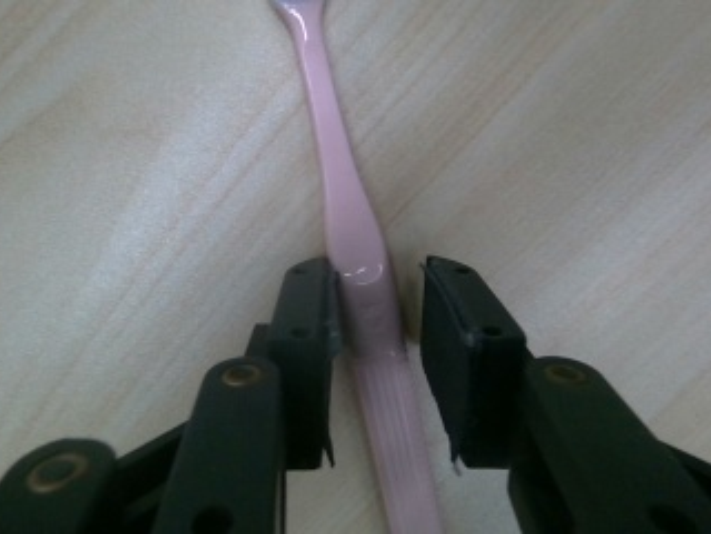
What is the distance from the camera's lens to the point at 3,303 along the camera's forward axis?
101mm

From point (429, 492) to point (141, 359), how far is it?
69 millimetres

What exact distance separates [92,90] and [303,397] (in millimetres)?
78

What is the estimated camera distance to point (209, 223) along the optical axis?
10.4cm

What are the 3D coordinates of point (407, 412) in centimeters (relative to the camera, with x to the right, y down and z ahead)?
(1.0, 2.9, 9.7)

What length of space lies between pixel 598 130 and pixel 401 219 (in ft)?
0.160

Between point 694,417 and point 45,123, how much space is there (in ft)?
0.546

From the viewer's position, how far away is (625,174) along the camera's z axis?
113 mm

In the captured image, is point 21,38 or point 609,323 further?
point 609,323

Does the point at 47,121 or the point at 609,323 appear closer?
the point at 47,121

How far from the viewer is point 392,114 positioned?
10.5cm

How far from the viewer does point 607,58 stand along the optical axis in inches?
4.27

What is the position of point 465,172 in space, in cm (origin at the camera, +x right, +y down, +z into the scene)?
(2.4, -2.1, 10.9)

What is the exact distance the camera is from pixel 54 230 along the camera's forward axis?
0.100 m

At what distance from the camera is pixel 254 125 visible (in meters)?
0.102

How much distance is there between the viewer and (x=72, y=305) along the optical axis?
0.338 feet
